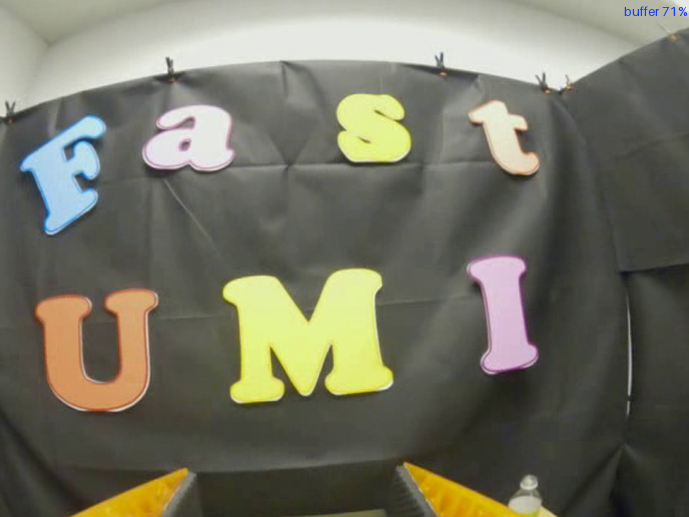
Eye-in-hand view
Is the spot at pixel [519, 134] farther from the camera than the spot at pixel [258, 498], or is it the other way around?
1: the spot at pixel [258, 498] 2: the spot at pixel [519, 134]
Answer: 2
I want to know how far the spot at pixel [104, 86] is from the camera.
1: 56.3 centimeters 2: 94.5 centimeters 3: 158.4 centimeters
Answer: 2
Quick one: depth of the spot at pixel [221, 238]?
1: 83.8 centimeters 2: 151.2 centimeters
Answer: 1
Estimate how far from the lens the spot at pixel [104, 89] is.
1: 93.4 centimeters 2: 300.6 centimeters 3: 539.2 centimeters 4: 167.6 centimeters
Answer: 1
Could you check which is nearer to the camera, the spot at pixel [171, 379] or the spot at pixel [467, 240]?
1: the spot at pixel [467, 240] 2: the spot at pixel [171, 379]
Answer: 2
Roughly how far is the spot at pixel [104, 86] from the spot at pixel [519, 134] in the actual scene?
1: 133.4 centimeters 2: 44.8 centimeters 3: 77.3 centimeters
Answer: 1
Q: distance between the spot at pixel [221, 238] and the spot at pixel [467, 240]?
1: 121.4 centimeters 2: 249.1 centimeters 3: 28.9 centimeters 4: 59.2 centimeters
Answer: 4
